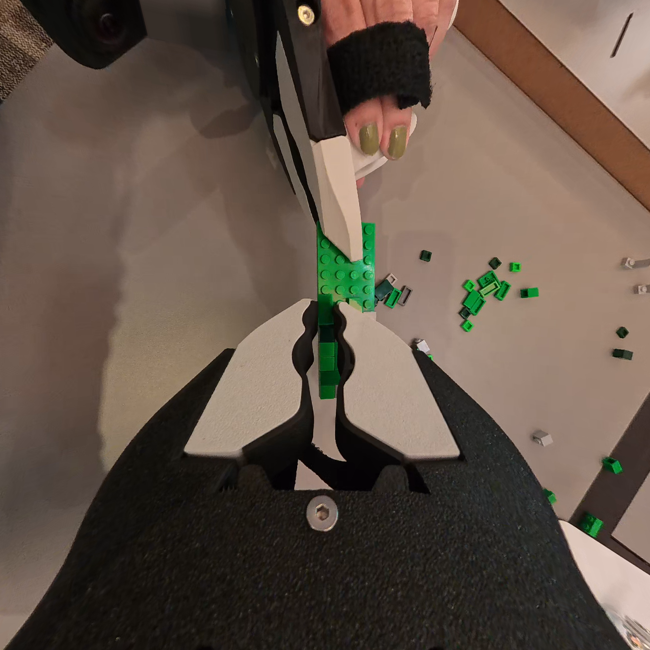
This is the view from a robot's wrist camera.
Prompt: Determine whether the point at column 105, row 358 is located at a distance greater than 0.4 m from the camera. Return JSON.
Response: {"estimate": false}

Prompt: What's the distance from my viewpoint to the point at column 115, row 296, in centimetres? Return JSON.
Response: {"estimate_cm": 20.2}

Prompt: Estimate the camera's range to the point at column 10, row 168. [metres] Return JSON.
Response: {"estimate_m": 0.192}

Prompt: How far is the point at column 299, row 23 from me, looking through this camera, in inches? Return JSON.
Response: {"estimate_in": 3.6}

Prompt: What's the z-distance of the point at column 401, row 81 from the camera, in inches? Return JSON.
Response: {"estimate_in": 4.2}

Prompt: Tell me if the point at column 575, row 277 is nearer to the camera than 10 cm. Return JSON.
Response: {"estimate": false}

